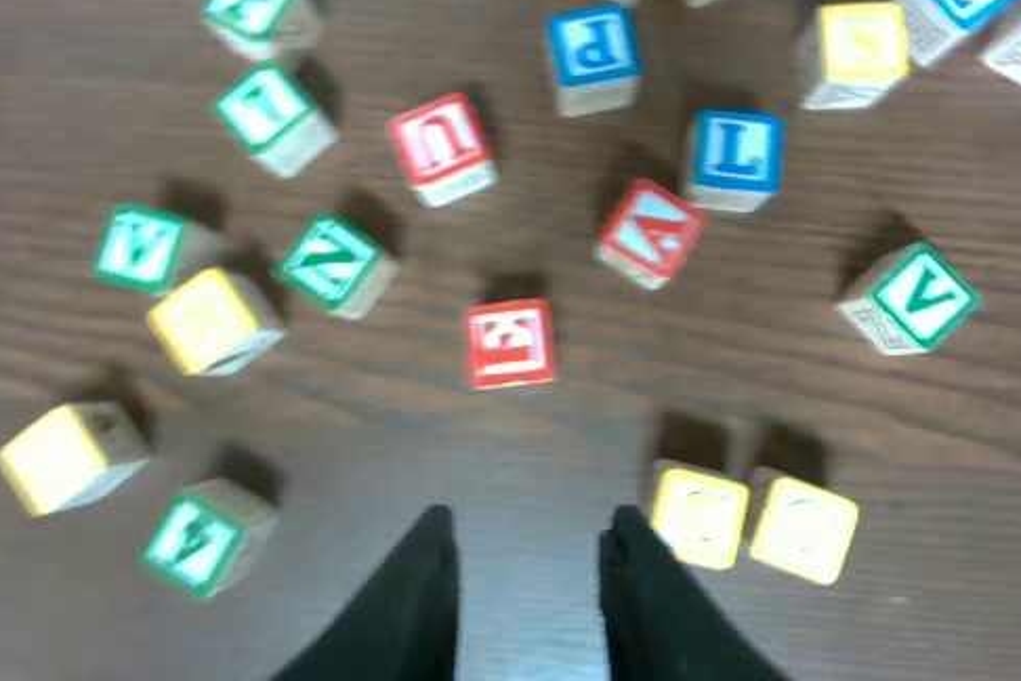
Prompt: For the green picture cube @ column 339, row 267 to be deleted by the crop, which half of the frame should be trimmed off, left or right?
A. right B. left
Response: B.

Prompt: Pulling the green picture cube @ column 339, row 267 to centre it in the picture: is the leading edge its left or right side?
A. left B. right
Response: B.

